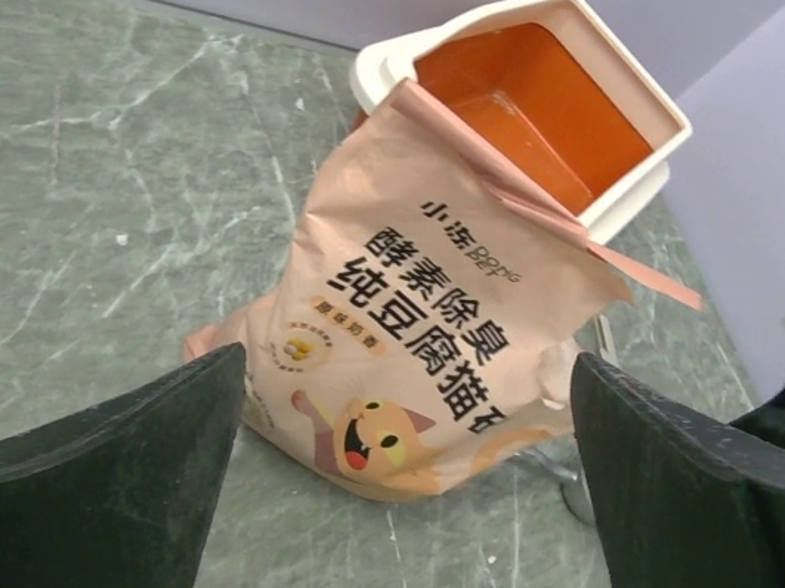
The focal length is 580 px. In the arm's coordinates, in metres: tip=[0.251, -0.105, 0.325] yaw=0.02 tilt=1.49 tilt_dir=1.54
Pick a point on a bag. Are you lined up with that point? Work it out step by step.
Bag: at (410, 346)
Where the gripper would land if lowered straight down: (183, 550)
Gap right in the picture ≈ 0.080 m
Gap up in the picture ≈ 0.099 m
Picture right, in the arm's axes = (cos(yaw), sin(yaw)) = (cos(0.02), sin(0.02)) = (1.000, 0.020)
Picture up, in the arm's axes = (-sin(yaw), cos(yaw)) = (-0.020, 1.000)
Move = gap right × picture right + gap up × picture up = 0.080 × (1.000, 0.020) + 0.099 × (-0.020, 1.000) = (0.078, 0.101) m
New position = tip + move = (0.251, -0.105) + (0.078, 0.101) = (0.329, -0.004) m
Distance to move = √(0.078² + 0.101²) = 0.128 m
Lined up (within 0.02 m)? 0.128 ≥ 0.02, so no
